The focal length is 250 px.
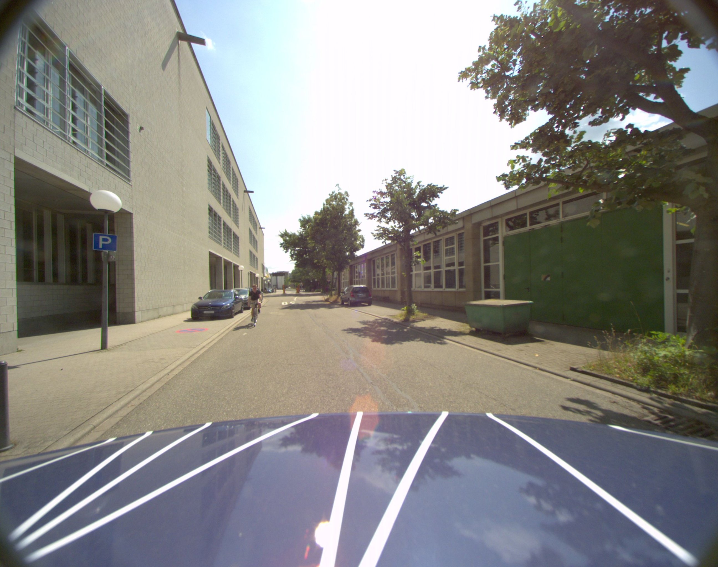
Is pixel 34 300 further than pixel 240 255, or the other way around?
pixel 240 255

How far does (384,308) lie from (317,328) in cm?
845

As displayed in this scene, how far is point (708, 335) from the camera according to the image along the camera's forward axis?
3297 millimetres

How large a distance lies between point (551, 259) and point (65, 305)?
752 inches

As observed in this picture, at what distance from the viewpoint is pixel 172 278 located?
14509mm

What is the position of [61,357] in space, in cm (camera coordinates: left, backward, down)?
(725, -612, 172)

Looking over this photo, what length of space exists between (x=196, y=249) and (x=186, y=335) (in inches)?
543

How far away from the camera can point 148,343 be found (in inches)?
301

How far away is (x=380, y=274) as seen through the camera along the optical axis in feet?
79.2

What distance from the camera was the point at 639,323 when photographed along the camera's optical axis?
21.3 feet

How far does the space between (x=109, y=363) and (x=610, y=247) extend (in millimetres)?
13027

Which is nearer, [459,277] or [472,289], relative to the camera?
[472,289]

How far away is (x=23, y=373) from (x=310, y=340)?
5774 mm

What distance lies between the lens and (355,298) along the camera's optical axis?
1898cm

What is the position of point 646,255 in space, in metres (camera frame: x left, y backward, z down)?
(-7.24, -6.38, -0.77)

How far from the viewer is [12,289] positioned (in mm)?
5989

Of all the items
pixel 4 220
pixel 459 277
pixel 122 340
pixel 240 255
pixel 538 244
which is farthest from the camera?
pixel 240 255

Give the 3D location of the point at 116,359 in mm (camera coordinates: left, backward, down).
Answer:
(5727, -5926, 1727)

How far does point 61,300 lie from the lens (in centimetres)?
1036

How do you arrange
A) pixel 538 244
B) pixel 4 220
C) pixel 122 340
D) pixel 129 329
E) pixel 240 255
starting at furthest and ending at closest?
pixel 240 255 → pixel 129 329 → pixel 538 244 → pixel 122 340 → pixel 4 220

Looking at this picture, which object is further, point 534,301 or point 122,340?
point 534,301

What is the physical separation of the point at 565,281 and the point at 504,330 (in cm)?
346

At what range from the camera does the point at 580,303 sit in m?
7.84
